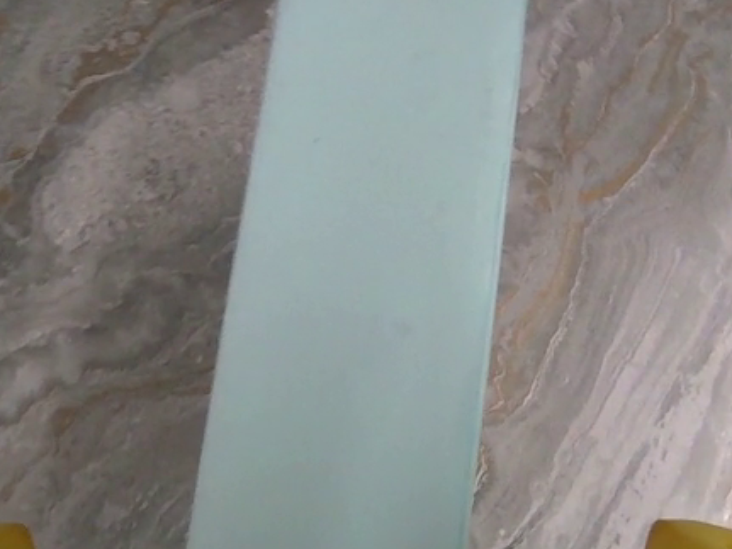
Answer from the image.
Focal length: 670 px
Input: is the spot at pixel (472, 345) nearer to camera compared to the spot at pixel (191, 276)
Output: yes
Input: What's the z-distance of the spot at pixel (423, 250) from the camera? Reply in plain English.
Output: 10.2 cm, roughly.
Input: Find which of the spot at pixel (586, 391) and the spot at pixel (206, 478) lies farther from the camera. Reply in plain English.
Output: the spot at pixel (586, 391)
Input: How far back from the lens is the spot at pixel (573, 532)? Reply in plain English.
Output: The depth is 19.2 cm.
